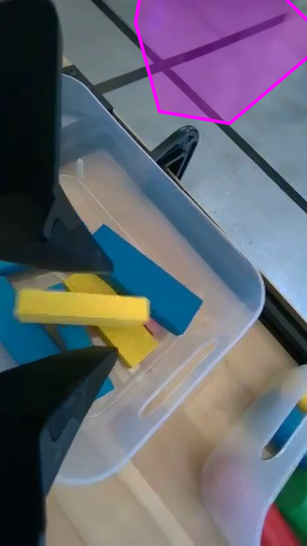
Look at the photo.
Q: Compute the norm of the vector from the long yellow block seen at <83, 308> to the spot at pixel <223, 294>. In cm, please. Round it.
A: 13 cm
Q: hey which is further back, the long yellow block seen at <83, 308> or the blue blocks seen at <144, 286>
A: the blue blocks
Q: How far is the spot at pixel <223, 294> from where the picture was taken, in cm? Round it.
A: 24 cm
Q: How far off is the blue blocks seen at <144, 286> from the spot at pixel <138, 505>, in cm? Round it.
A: 14 cm
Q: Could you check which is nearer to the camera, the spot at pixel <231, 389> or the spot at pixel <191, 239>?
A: the spot at pixel <231, 389>
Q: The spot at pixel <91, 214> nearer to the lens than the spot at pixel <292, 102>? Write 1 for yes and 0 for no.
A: 1
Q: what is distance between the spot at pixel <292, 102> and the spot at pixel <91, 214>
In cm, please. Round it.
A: 218 cm
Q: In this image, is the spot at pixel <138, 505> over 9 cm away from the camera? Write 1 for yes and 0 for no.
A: 1
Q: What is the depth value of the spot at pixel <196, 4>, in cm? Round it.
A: 197 cm
